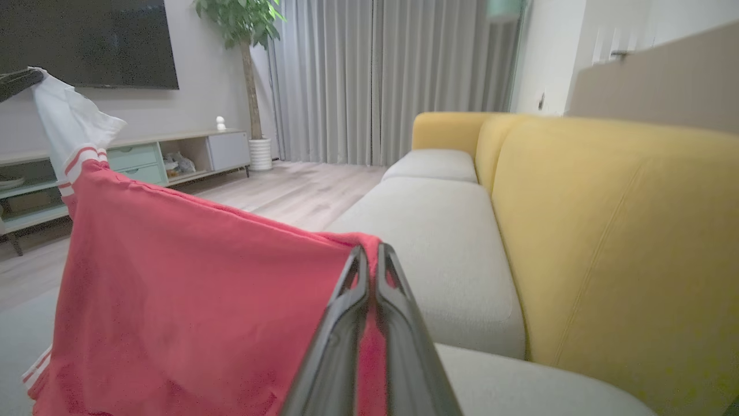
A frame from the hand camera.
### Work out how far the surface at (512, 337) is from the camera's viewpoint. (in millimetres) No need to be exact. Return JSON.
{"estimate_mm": 535}

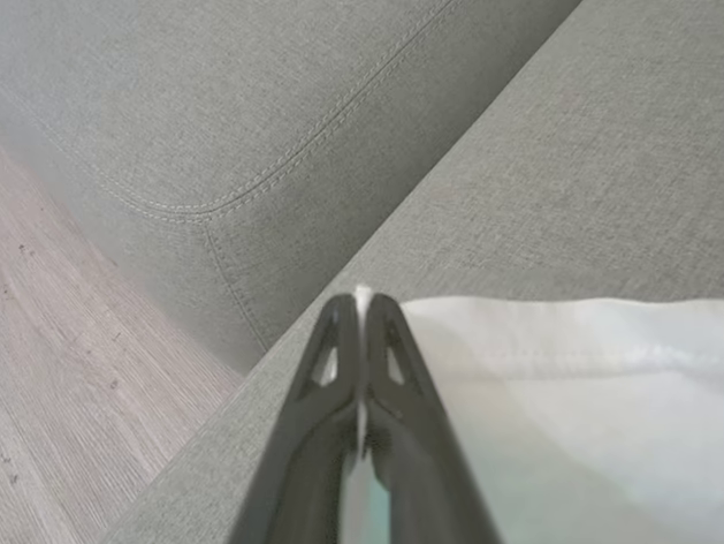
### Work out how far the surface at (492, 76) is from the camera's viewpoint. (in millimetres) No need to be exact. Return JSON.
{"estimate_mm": 385}

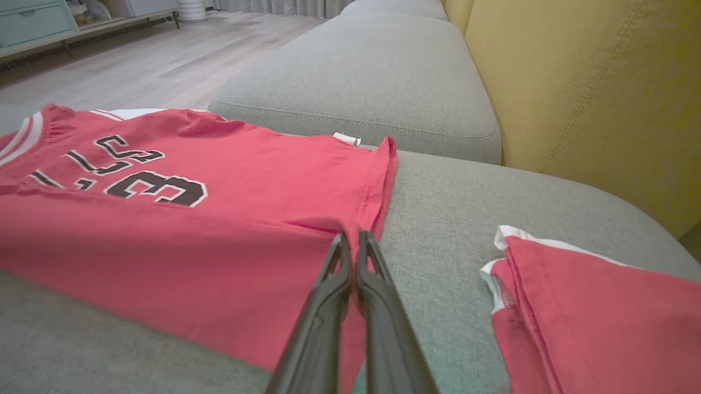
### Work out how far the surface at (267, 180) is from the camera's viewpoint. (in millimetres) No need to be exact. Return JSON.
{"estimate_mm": 232}

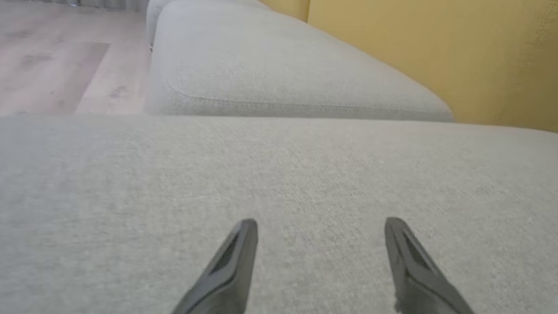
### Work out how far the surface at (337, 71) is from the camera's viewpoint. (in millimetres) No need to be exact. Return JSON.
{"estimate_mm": 602}

